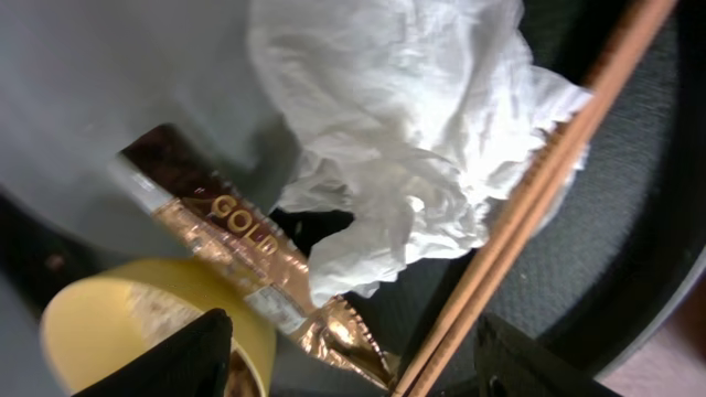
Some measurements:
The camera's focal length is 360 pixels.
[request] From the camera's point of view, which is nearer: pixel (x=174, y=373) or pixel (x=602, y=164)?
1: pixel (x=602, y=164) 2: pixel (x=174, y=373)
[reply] 2
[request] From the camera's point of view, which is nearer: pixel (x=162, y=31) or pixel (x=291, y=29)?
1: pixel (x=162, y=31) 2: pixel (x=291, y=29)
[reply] 2
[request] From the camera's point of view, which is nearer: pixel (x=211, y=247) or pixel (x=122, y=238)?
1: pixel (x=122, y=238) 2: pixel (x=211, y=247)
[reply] 2
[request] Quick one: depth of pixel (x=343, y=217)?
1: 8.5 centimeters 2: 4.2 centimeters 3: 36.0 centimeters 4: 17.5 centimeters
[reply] 4
